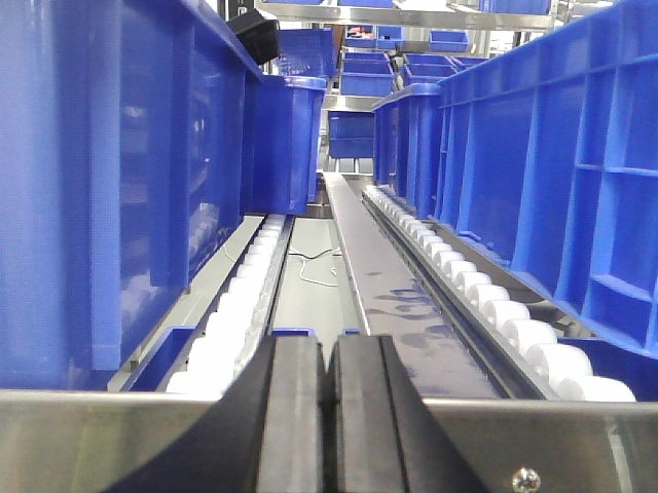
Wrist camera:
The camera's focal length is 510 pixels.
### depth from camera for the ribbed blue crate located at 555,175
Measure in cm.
I'd estimate 31.6cm.

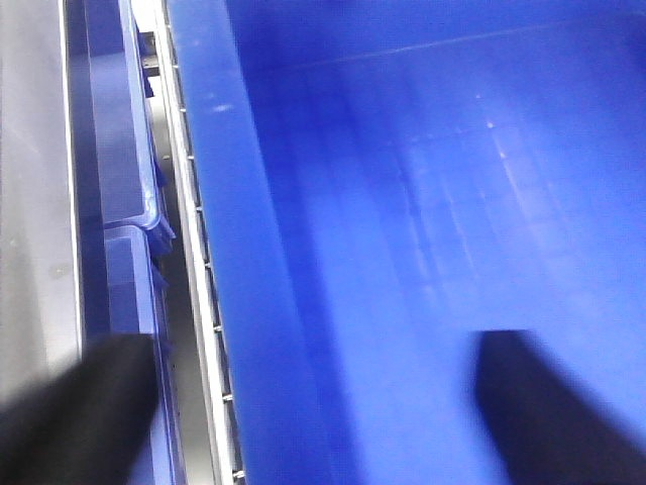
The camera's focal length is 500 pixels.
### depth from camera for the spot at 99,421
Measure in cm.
I'd estimate 8.3cm.

